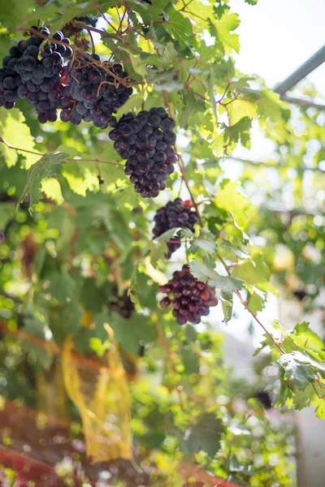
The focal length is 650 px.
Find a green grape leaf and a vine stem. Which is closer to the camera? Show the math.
Green grape leaf: pixel (40, 174), depth ≈ 116.0 cm
Vine stem: pixel (201, 225), depth ≈ 133.1 cm
Compare the depths: 116.0 < 133.1
Answer: green grape leaf
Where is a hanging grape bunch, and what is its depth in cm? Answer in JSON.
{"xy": [146, 148], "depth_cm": 114.5}
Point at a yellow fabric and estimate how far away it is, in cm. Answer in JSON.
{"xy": [100, 402], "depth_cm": 194.1}
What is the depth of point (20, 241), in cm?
222.7
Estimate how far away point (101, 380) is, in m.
1.995
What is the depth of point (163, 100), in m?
1.227
